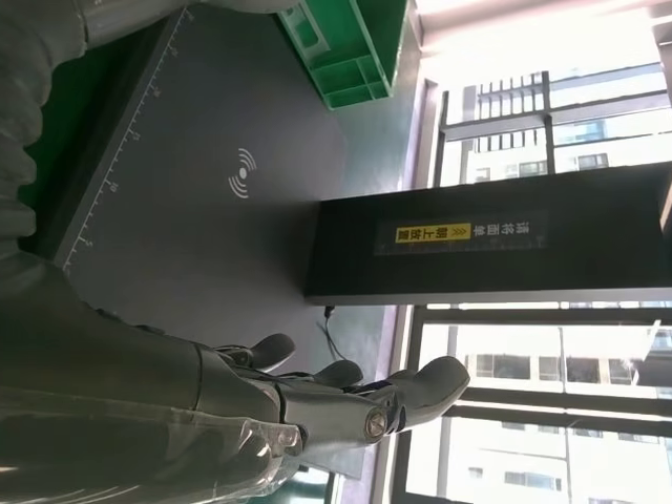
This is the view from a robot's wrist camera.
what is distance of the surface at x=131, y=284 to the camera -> 32.1 cm.
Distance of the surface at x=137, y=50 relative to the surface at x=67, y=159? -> 11.2 cm.
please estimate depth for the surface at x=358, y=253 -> 52.7 cm.
